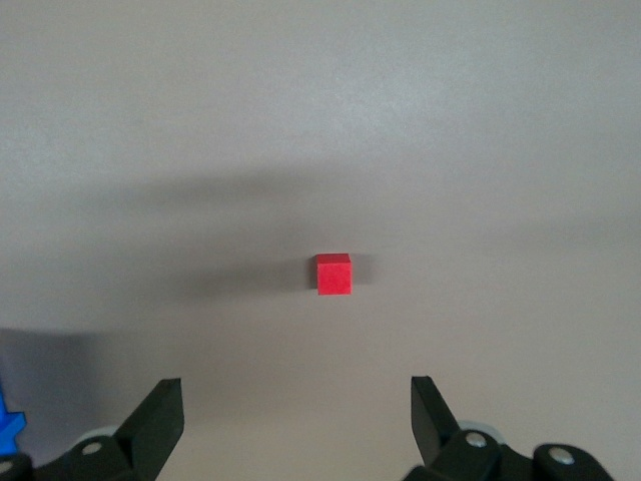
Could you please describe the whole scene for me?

A small red cube sits near the middle of a plain, pale grey surface, with soft shadows around it. Two black gripper fingers reach in from the bottom edge, and part of a blue object shows at the lower left.

Tell me the distance from the viewpoint to the red cube at pixel [335, 274].

Approximately 0.400 m.

Does pixel [297, 385] fall at a range of less than 1 m from the camera?

Yep.

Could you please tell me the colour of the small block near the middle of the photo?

Bright red

Check: pixel [290, 322] nearer than 0.3 m to camera?

Nope.

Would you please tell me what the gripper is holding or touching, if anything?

The gripper does not appear to be holding or touching anything.

What depth does the camera see pixel [0, 199] at?

Approximately 0.401 m.

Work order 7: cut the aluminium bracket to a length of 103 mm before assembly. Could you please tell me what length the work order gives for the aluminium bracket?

The work order gives a length of 103 mm for the aluminium bracket.

